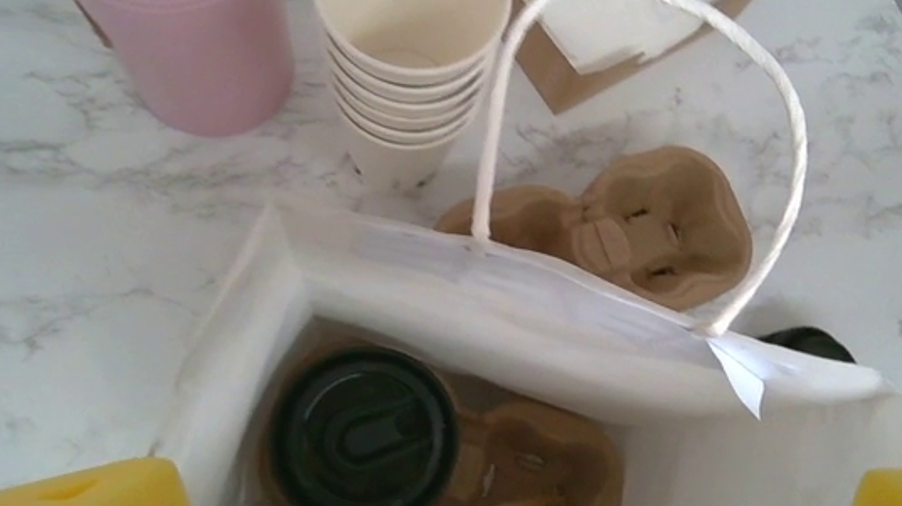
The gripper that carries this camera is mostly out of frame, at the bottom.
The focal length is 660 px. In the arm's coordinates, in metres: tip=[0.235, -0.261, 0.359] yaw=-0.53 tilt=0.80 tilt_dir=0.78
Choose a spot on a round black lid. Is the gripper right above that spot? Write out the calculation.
Round black lid: pixel (364, 441)
Where the gripper would land: (400, 475)
Offset right in the image ~ -0.017 m
Offset up in the image ~ 0.015 m
Image right, in the arm's axes = (cos(yaw), sin(yaw)) = (cos(-0.53), sin(-0.53)) = (0.863, -0.506)
Image up, in the arm's axes = (-sin(yaw), cos(yaw)) = (0.506, 0.863)
Move = offset right * image right + offset up * image up = -0.017 * (0.863, -0.506) + 0.015 * (0.506, 0.863) = (-0.007, 0.022) m
Goal = tip + move = (0.235, -0.261) + (-0.007, 0.022) = (0.228, -0.239) m
Length of the move = sqrt((-0.007)**2 + 0.022**2) = 0.023 m
Lined up (within 0.02 m)? 0.023 >= 0.02, so no
